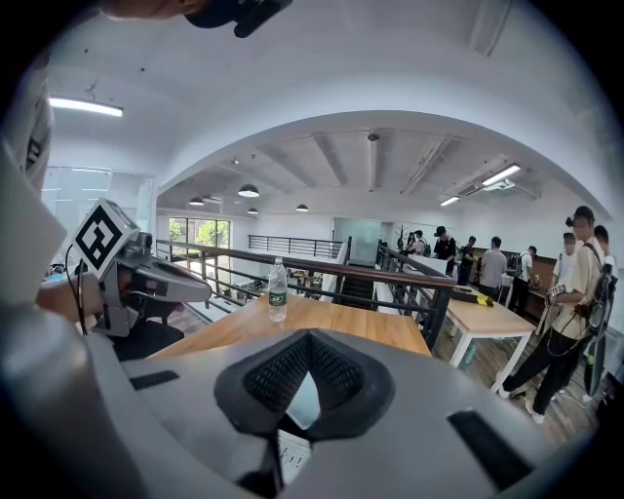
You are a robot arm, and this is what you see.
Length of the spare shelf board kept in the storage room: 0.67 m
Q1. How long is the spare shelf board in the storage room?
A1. The spare shelf board is 0.67 m long.

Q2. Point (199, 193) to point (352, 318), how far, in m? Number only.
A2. 6.56

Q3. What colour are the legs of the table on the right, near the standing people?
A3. The legs of that table are white.

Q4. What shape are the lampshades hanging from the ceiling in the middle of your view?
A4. The hanging lampshades are dome-shaped.

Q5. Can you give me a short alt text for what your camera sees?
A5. Fisheye gripper view of a busy upstairs workspace

